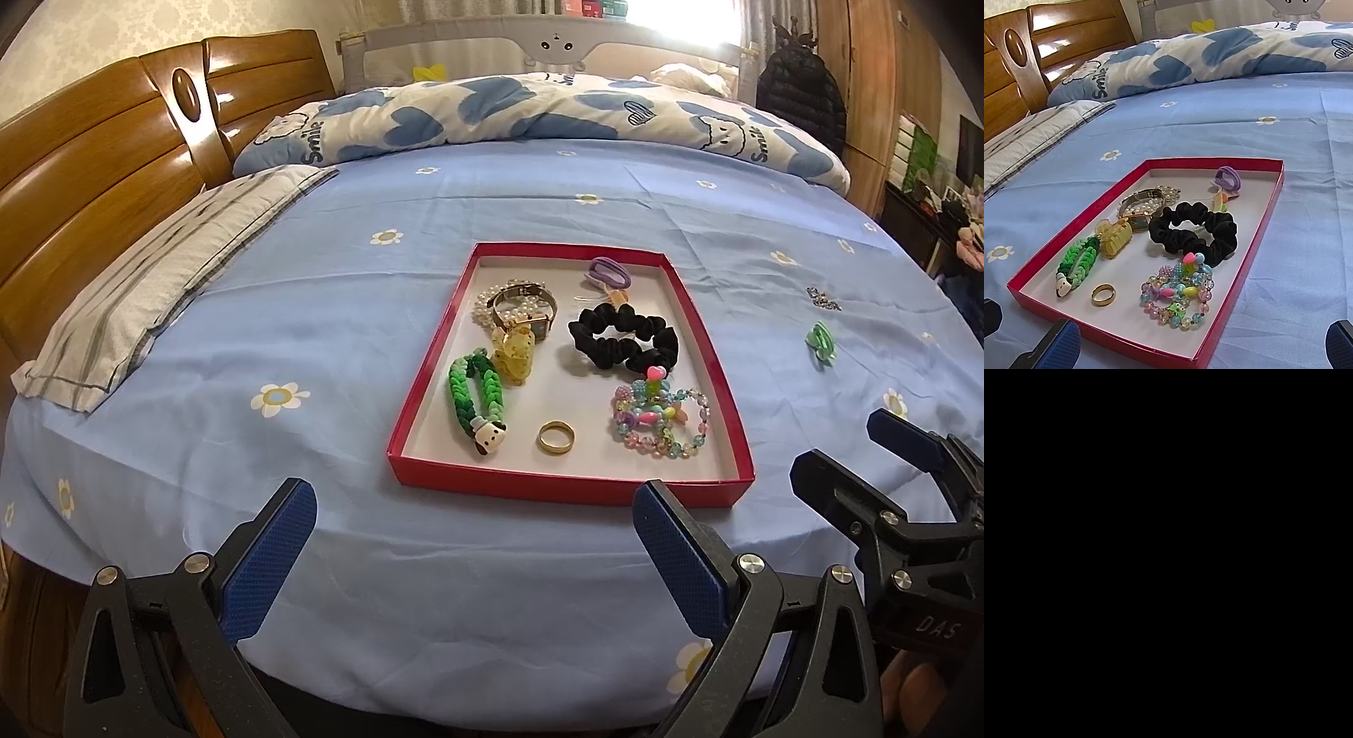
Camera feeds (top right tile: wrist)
Is it the case that point <1165, 106> lies farther from the camera than point <1106, 253>?
1) No 2) Yes
2
Is it the case that the striped pillow at <992, 174> lies farther from the camera than the blue-and-white duvet at <1291, 54>?
1) Yes 2) No
2
Is it the case that the shallow red tray at <1234, 290> lies farther from the camera than the black scrunchie at <1193, 234>?
1) Yes 2) No
2
Is it the case that point <1122, 39> lies farther from the camera than point <1266, 253>?
1) Yes 2) No
1
Is it the case that point <1096, 90> lies farther from the camera than point <1202, 6>?
1) Yes 2) No
2
